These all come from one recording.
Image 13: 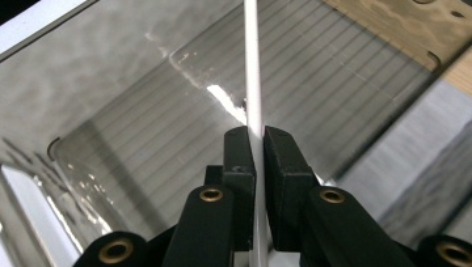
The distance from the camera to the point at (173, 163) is 0.191 metres.
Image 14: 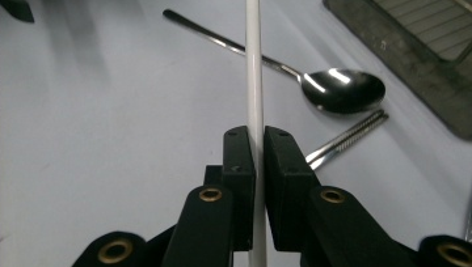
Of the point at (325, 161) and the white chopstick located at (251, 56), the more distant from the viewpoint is the point at (325, 161).
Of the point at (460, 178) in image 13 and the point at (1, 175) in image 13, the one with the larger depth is the point at (460, 178) in image 13.
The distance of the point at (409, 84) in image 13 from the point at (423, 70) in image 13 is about 0.017 metres.
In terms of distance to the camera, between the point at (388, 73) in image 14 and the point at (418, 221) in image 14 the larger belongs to the point at (388, 73) in image 14.
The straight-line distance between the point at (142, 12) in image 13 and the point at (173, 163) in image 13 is 0.101 metres.
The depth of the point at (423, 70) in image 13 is 0.207 metres.
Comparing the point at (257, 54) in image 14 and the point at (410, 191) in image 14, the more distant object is the point at (410, 191) in image 14.
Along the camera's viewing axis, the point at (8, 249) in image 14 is 0.154 metres out.
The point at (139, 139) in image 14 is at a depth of 0.183 metres.
